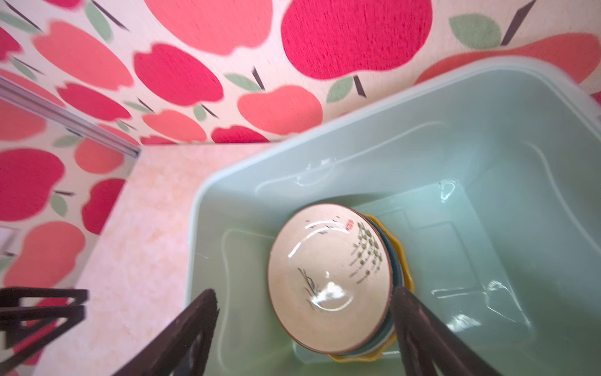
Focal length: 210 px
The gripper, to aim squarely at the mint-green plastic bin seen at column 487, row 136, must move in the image up.
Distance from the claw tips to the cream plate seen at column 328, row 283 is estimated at 229 millimeters.
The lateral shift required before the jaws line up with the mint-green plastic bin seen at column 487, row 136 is 197 millimeters right.
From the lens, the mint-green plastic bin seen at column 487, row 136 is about 221 millimeters away.
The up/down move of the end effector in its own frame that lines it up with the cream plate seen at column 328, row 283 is 173 millimeters down.
